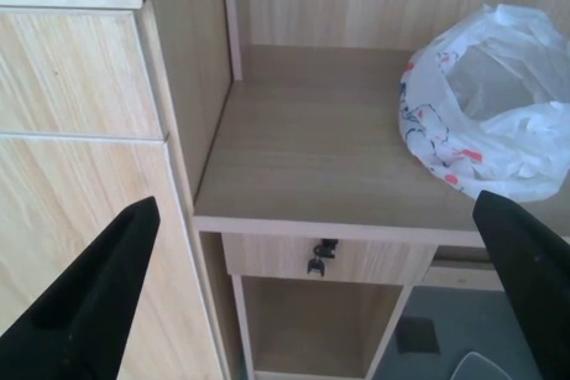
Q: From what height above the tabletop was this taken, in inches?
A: 14.9 inches
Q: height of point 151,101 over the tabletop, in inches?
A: 6.0 inches
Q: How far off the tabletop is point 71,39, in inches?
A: 8.2 inches
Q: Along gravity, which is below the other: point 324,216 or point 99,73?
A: point 324,216
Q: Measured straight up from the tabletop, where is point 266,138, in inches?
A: 0.0 inches
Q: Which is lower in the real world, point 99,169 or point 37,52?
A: point 99,169
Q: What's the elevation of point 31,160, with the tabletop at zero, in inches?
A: 2.9 inches
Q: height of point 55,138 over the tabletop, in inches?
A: 4.1 inches
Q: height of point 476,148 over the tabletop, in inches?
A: 2.7 inches
